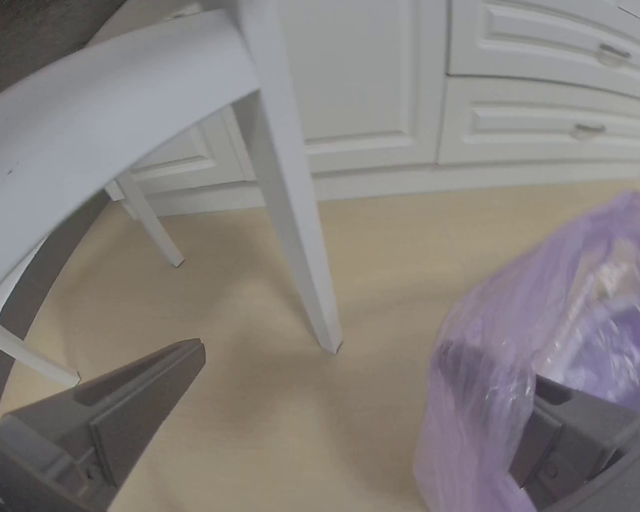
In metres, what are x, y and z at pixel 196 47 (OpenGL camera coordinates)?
(-0.045, 0.074, -0.068)

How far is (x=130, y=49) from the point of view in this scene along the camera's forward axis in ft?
0.166

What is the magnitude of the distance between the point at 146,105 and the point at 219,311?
41.6 centimetres

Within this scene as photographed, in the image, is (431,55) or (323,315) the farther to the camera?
(431,55)

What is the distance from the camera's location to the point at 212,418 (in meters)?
0.321

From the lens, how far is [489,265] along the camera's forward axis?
0.411 metres

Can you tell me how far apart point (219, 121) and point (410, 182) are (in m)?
0.413

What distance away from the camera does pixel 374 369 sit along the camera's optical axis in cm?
34.4

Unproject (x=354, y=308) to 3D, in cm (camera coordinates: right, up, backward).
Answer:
(5.4, -8.4, -40.7)

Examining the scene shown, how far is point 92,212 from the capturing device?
657 mm

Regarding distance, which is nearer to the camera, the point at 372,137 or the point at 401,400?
the point at 401,400

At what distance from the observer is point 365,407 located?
314 millimetres

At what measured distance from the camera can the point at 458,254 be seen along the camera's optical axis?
438 millimetres

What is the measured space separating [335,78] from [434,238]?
340mm

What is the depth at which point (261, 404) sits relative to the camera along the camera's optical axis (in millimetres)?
331

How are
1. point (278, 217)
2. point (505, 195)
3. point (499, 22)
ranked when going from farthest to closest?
point (505, 195)
point (499, 22)
point (278, 217)

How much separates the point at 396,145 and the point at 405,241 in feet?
0.606

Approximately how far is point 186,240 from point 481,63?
692mm

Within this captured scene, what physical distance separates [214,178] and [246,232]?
0.445 feet

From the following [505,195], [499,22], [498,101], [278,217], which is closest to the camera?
[278,217]

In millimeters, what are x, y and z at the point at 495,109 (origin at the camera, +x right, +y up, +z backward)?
(334, 265, -374)

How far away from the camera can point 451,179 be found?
51.5 cm
